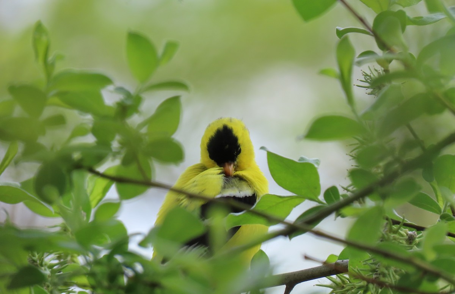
the yellow bird camera distance (cm)	29
point x=135, y=65 depth estimate (cm)	16
camera-to-point x=447, y=51 distance (cm)	16
point x=178, y=219 distance from viewpoint (cm)	16
dist point x=135, y=65 to the yellow bird at x=222, y=180 (cm)	14
point x=93, y=95 distance from viewpoint (cm)	16
point x=93, y=95 distance from point x=178, y=219 (cm)	4
